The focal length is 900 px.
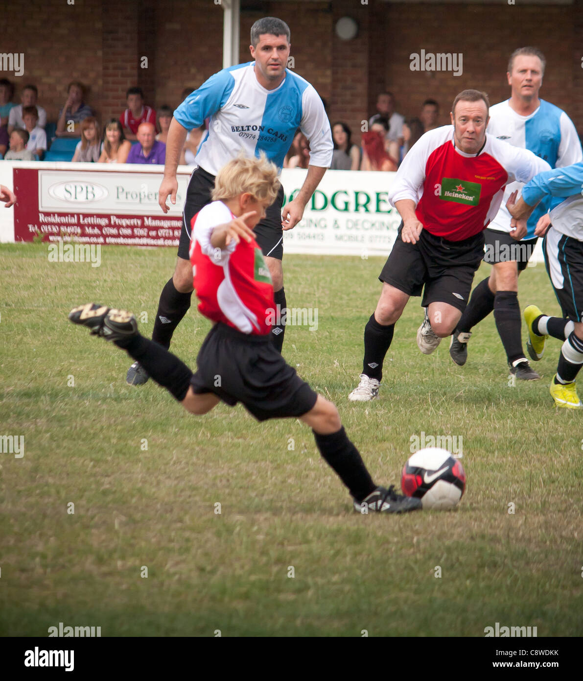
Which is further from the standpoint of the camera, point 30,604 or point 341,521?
point 341,521

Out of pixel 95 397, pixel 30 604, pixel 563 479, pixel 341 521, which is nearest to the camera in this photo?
pixel 30 604

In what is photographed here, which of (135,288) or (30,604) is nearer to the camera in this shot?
(30,604)

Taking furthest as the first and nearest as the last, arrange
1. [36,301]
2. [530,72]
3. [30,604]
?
[36,301] → [530,72] → [30,604]

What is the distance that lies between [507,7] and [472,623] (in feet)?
63.0

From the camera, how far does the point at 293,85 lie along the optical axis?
5688 mm

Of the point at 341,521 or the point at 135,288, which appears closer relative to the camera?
the point at 341,521

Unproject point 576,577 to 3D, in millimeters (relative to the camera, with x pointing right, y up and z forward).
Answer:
(1044, -866, 3279)

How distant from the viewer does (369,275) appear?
11664 mm

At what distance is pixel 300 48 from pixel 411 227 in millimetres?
15594

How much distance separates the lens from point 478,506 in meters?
4.00

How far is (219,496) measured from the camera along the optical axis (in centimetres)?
399

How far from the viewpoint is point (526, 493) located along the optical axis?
420cm

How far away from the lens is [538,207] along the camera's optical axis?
6848 millimetres

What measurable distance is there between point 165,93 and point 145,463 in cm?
1706

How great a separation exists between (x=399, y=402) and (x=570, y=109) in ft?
53.1

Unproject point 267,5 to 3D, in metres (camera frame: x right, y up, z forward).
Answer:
(-0.54, 7.33, 19.64)

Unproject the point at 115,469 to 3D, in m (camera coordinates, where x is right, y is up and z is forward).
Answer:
(-0.84, -0.61, 4.26)

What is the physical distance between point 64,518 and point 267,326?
1.14 metres

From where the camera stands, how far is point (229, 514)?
3760 millimetres

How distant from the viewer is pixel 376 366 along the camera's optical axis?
5.89m

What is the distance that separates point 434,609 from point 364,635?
30 cm

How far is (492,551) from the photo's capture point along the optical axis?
11.4 ft
